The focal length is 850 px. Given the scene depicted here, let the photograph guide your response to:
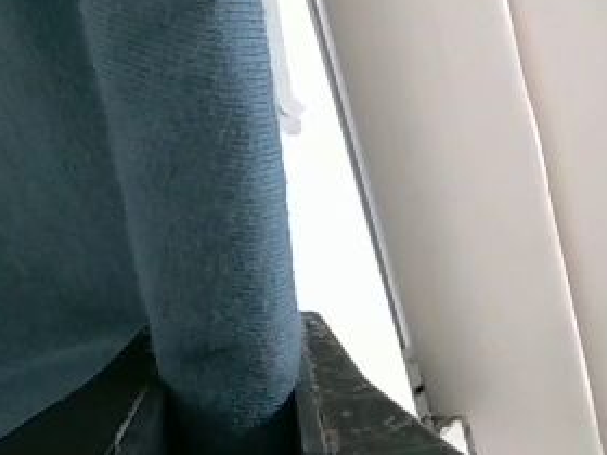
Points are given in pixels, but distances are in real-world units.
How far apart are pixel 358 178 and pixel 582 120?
20.0 centimetres

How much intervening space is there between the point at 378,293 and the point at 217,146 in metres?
0.673

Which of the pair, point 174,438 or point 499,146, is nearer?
point 174,438

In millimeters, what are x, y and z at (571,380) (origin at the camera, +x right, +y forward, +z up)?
(233, 747, -133)

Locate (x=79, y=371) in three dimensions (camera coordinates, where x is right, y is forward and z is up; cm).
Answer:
(-3.8, 14.2, -2.4)

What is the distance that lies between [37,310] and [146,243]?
0.177ft

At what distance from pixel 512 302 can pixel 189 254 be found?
693 mm

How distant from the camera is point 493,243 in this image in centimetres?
75.4

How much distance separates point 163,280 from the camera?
99mm

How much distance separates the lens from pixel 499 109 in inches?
28.27

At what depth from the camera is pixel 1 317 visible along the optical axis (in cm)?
14.5

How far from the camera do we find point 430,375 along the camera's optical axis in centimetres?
83.2

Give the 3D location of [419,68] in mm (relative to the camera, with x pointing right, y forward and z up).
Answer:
(101, 750, 140)

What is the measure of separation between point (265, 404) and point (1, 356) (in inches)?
2.50

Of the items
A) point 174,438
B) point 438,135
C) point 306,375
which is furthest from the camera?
point 438,135

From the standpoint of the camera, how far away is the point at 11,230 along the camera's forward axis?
0.141 metres

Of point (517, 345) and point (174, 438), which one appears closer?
point (174, 438)

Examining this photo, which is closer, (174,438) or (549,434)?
(174,438)

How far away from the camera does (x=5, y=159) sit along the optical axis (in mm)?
137

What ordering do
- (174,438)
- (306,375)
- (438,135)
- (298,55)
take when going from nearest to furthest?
(174,438)
(306,375)
(298,55)
(438,135)

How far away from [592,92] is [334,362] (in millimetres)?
613

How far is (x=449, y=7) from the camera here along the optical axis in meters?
0.719

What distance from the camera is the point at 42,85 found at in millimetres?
130
